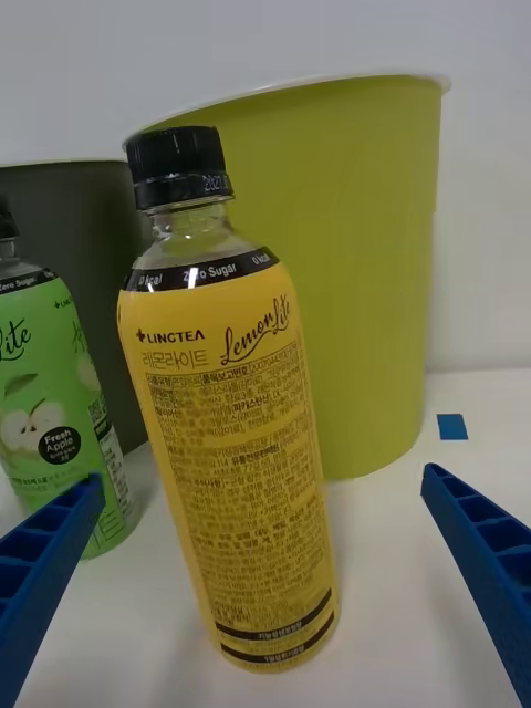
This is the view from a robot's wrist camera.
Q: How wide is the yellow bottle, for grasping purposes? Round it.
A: Maybe 6 centimeters.
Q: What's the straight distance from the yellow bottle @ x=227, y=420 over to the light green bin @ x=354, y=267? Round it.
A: approx 14 centimeters
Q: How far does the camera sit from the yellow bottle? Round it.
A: The depth is 13 centimeters.
